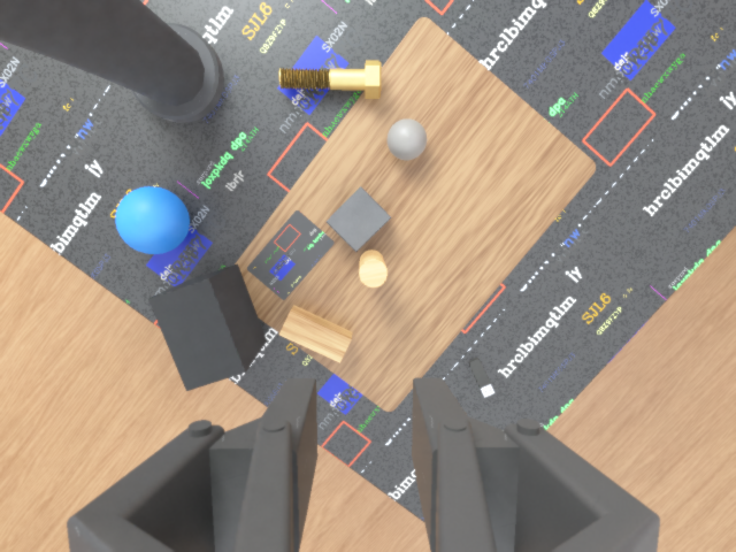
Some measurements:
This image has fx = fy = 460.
| the cylinder at column 373, row 269 vs the ball at column 152, row 220 gripper proximity | The cylinder |
| claw alignment to the ball at column 406, row 139 | 0.04 meters right, then 0.12 meters up |
| pre-approach fingertip alignment for the spot at pixel column 411, row 212 | 0.05 meters right, then 0.05 meters up |
| sensor-to-bolt at column 336, row 78 distance | 0.45 meters |
| the bolt at column 336, row 78 sideways distance from gripper | 0.03 meters left |
